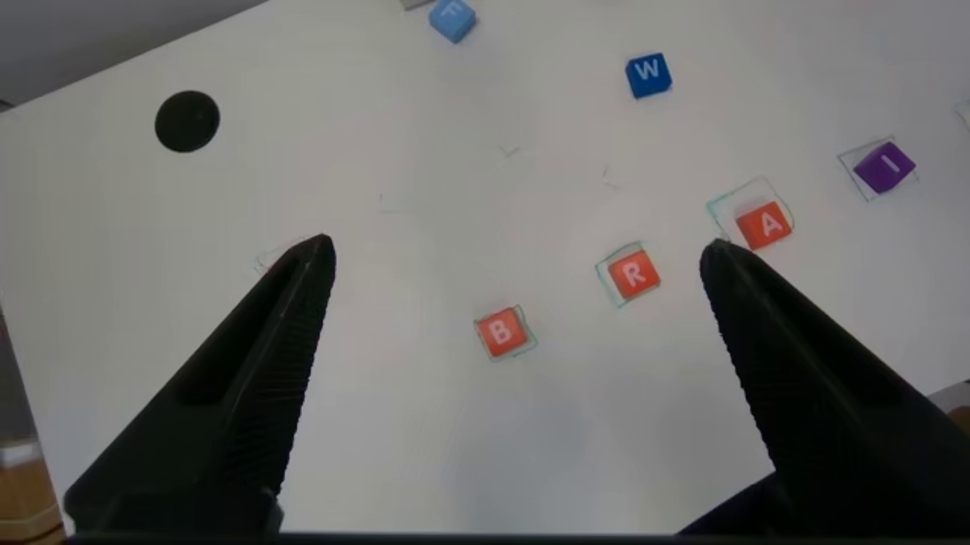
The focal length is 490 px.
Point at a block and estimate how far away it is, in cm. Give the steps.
Pixel: (647, 73)
Endpoints: (629, 80), (667, 70)
Size in pixels = √((667 - 629)² + (80 - 70)²) = 39 px
Real size ≈ 3.3 cm
Distance = focal length · real size / size in pixels = 490 · 3.3 / 39 = 41.5 cm
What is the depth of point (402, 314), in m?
0.400
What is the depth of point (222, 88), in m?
0.437
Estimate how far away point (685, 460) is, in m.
0.376
